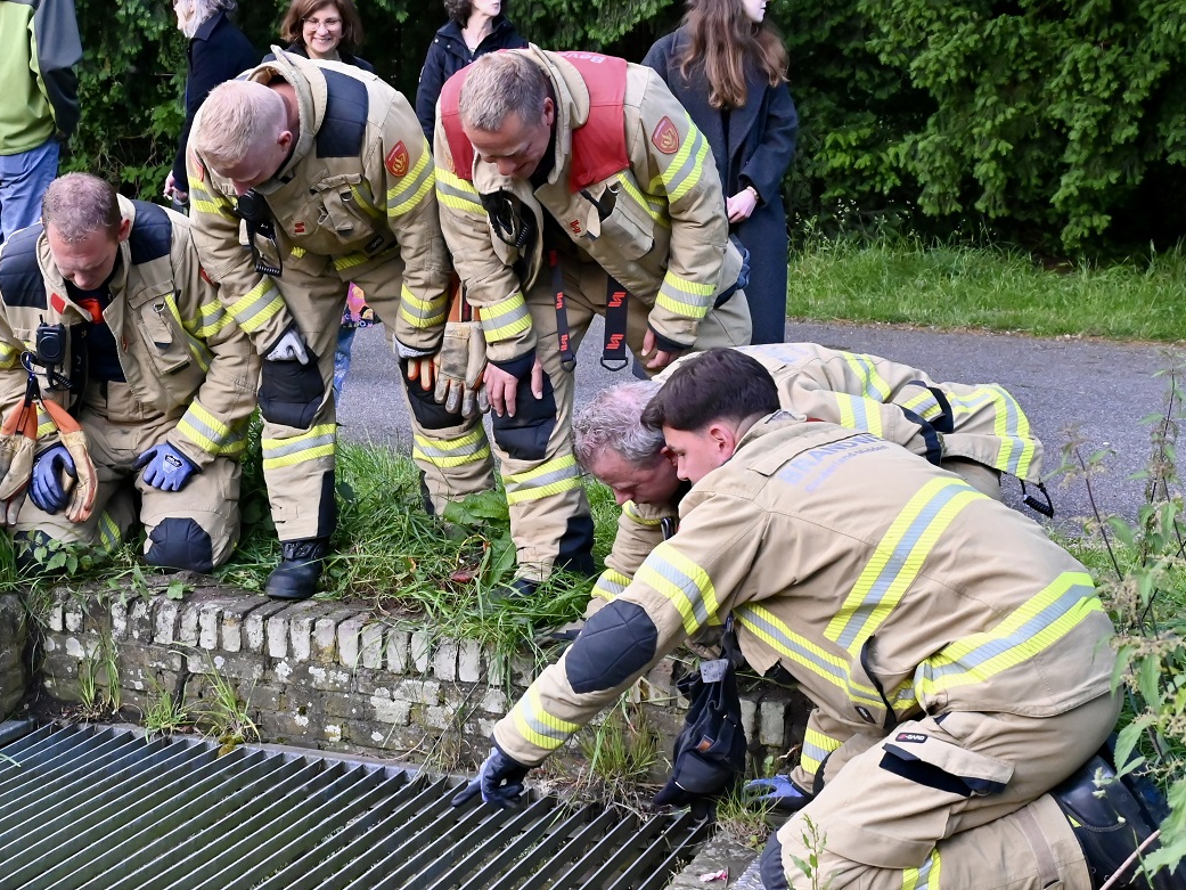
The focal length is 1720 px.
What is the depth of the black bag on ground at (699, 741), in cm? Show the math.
Edges: (724, 657), (689, 805)
True span ≈ 36.6 cm
Span in the image = √((724 - 689)² + (805 - 657)²) = 152 px
Depth = focal length × true span / span in the image = 1720 × 36.6 / 152 = 414.2 cm
